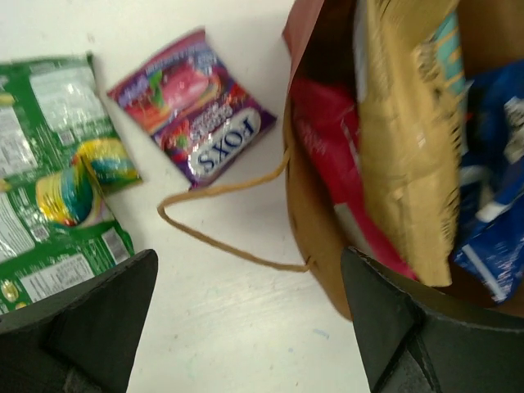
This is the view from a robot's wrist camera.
Question: Should the jaws be shifted right to match up with the purple candy packet located at (192, 106)? Yes or no?
Answer: no

Question: Say whether the arm needs to shift left or right to align with the pink packet located at (327, 147). Tell me briefly.
Answer: Right.

Question: Left or right: which way must the jaws travel to line up with the green packet located at (57, 172)? Tell me briefly.
Answer: I'm going with left.

Question: depth from camera for the purple candy packet located at (192, 106)
Tell me briefly.
Answer: Its depth is about 0.346 metres.

